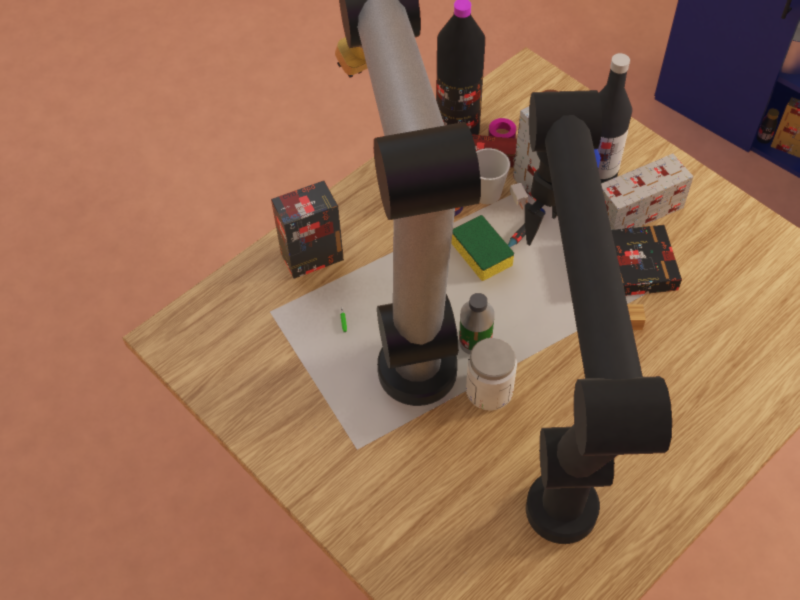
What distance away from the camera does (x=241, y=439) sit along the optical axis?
1.73 meters

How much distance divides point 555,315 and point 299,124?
63.00 inches

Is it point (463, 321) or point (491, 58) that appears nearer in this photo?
point (463, 321)

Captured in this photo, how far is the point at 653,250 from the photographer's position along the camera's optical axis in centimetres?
189.2

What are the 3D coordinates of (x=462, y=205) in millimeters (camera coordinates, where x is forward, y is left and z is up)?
(1284, -75, 114)

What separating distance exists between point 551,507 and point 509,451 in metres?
0.15

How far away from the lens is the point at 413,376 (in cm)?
173.3

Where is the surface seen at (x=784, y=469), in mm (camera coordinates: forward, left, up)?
(2570, -930, -410)

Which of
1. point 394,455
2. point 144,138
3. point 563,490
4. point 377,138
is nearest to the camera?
point 377,138

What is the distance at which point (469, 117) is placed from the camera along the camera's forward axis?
79.88 inches

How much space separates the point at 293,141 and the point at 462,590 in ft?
6.23

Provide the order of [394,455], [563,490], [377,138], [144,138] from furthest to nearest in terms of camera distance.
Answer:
[144,138] > [394,455] > [563,490] > [377,138]

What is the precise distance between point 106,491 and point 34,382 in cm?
38.5

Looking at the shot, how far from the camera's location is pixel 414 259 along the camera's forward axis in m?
1.41

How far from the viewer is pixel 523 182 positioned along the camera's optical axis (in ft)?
6.58

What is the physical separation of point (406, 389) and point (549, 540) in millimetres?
331

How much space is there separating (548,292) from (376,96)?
1.978 feet

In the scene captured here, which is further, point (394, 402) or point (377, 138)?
point (394, 402)

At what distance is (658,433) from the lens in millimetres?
1140

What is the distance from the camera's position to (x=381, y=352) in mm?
1779

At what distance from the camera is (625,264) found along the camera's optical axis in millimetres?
1875

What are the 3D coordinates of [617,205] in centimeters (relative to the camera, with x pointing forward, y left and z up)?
(187.8, -38.4, 16.7)

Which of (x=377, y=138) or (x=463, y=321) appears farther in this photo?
(x=463, y=321)
